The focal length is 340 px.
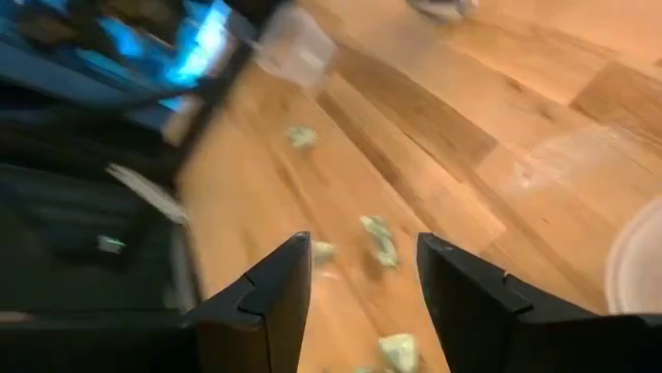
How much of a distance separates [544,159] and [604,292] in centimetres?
9.0

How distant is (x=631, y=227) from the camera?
0.192 m

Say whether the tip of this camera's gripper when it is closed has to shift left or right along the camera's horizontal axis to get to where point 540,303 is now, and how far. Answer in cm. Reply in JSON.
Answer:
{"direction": "right", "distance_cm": 2.8}

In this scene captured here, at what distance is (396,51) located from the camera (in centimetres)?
35.3

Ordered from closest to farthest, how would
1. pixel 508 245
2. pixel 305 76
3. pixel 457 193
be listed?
pixel 508 245
pixel 457 193
pixel 305 76

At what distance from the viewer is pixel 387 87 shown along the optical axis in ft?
1.143

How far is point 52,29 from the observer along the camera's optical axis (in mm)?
293

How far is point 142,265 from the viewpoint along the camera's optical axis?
61.4 cm

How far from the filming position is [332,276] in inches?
13.10

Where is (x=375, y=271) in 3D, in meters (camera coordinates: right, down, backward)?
(0.038, 0.075, -0.300)

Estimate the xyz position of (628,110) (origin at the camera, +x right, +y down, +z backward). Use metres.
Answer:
(0.183, -0.048, -0.207)

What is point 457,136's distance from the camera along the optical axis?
281mm

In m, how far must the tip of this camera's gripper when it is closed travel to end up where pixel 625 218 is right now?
0.182

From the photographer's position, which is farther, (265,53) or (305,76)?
(265,53)

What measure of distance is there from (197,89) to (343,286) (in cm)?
44.3

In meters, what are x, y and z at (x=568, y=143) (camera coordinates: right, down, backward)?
(0.158, -0.030, -0.224)

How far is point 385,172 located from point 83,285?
1.783 feet

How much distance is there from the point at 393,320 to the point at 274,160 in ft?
0.860

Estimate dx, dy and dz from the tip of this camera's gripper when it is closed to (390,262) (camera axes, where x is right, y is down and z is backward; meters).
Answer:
(0.039, 0.046, -0.184)

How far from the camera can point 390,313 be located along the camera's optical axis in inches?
11.06

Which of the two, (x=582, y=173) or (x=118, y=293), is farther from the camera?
(x=118, y=293)

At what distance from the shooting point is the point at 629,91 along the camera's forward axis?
0.687 feet

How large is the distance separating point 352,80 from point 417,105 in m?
0.102

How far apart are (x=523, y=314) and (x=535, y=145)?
0.715 feet

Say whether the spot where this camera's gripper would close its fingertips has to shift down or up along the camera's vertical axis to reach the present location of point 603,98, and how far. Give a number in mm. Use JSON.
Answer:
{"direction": "up", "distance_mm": 77}

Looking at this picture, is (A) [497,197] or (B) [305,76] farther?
(B) [305,76]

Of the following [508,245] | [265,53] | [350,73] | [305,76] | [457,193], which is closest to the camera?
[508,245]
